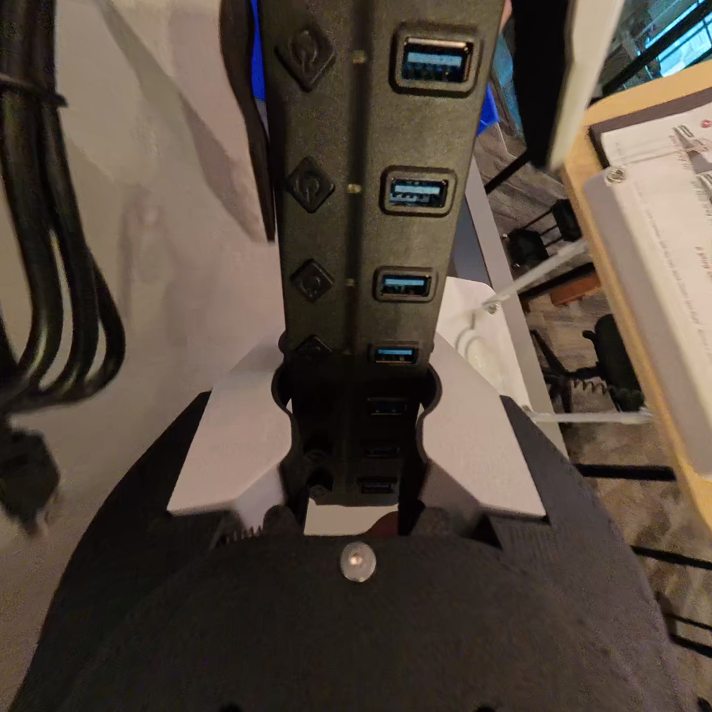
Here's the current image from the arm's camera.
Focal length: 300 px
Query: For this photo, is the point at [563, 343] or the point at [219, 204] closer to the camera?
Result: The point at [219, 204].
Query: What's the depth of the point at [505, 427] in this frame?
Result: 8.0 centimeters.
Query: depth from camera for the point at [240, 451]
Result: 7.2 centimeters.
Query: How far apart are the point at [505, 427] and the point at [270, 269] in real space, point to point?
Result: 22.1 centimeters.
Query: As seen in the photo, which lies farther from the camera: the point at [468, 528] or the point at [46, 435]?
Result: The point at [46, 435].
Query: What's the camera depth reading for the point at [270, 269]?
Result: 24.8 centimeters.
Query: Taking depth into account, what's the distance between the point at [219, 204] and the point at [46, 435]?
Result: 19.1 centimeters.
